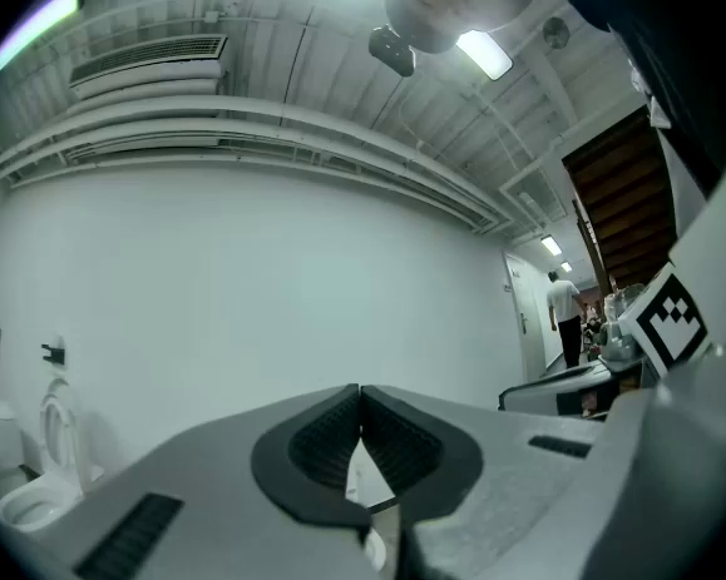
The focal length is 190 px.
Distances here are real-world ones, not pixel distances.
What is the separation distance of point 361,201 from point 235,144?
1116 mm

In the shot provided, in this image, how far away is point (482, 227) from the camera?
2.086 m

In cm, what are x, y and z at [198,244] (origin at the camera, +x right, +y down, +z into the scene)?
(-97.3, -28.0, 90.2)

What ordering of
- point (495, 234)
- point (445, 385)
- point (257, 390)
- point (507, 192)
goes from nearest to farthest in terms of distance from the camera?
point (257, 390), point (445, 385), point (507, 192), point (495, 234)

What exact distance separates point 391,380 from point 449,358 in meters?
0.576

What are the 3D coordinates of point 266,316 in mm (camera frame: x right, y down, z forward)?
(-543, 145, 986)

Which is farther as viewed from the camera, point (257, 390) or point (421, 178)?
point (421, 178)

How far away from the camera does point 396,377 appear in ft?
3.952

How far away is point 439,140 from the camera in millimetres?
1537

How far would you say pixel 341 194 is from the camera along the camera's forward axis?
1.408 metres

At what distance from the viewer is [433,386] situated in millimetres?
1301

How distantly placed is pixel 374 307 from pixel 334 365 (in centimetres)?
46.1

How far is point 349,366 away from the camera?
1.101 m

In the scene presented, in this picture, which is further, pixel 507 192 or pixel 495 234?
pixel 495 234

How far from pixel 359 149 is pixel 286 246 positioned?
983mm

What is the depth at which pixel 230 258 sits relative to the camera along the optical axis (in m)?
0.969

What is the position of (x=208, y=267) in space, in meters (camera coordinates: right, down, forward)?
(-0.882, -0.139, 0.905)

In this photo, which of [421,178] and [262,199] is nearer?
[262,199]

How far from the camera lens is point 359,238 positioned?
1368 mm

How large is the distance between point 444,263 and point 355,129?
1342 millimetres

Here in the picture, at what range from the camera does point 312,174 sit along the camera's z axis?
134.8 cm

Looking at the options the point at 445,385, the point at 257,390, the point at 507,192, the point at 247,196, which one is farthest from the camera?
the point at 507,192

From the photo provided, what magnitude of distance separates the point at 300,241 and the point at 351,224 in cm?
41.2
